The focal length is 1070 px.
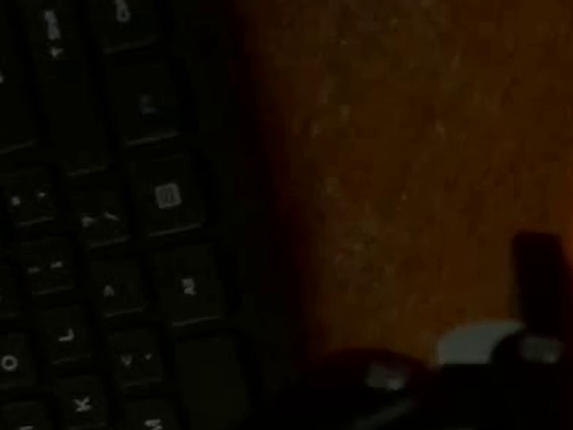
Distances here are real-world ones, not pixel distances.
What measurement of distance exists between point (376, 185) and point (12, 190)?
9.7 cm

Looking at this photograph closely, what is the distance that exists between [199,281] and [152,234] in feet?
0.056

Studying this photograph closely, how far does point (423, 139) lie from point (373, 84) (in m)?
0.019

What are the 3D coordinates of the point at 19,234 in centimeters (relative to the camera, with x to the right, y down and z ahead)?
(-7.0, 0.5, 29.8)

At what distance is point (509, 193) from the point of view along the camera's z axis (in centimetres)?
25.6

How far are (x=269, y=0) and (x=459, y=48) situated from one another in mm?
52

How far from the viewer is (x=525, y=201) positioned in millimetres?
255

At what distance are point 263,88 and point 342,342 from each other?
7.0 centimetres

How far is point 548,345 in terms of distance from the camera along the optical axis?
12.5cm

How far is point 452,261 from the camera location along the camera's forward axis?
266 mm

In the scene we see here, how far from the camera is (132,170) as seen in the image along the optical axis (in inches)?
11.05

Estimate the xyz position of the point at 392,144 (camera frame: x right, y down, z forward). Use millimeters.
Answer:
(27, -18, 267)

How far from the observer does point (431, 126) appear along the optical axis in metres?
0.262

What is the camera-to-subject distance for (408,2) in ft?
0.850

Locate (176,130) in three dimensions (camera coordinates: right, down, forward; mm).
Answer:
(-27, -21, 274)

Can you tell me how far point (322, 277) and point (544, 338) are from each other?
0.157 meters

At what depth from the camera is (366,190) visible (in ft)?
0.895

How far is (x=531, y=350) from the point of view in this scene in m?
0.125
